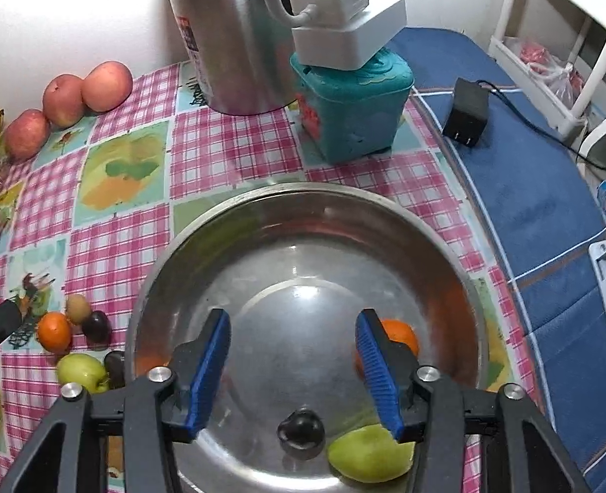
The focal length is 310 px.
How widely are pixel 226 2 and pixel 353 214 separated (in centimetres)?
20.7

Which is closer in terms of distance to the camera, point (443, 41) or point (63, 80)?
point (63, 80)

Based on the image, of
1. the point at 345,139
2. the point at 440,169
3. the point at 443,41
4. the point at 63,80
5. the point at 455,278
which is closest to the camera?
the point at 455,278

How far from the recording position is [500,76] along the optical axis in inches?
12.76

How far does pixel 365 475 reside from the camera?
137 millimetres

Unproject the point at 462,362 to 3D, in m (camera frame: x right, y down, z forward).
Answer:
(0.106, 0.077, 0.171)

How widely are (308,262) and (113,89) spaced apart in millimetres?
338

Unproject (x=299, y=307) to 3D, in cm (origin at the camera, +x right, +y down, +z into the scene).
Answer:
(-0.2, 4.4, 21.5)

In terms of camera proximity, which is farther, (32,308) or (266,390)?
(32,308)

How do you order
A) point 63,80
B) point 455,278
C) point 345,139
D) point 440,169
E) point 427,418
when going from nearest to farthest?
point 427,418, point 455,278, point 345,139, point 440,169, point 63,80

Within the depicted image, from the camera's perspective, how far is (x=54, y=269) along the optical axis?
0.236m

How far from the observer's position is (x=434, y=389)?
0.068 m

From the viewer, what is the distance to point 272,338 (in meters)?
0.207

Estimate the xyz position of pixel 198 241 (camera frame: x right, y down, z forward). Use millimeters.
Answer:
(-75, -3, 209)

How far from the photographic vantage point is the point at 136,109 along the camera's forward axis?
0.323 metres

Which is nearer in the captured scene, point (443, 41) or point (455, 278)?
point (455, 278)

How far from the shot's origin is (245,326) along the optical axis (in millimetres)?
211

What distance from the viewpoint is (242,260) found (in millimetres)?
227

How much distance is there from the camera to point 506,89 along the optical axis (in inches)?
12.19

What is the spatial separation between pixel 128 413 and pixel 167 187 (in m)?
0.245

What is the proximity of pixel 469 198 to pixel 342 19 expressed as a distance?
0.184 metres

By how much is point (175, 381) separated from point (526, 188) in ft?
1.075

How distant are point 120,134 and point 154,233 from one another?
0.535 feet
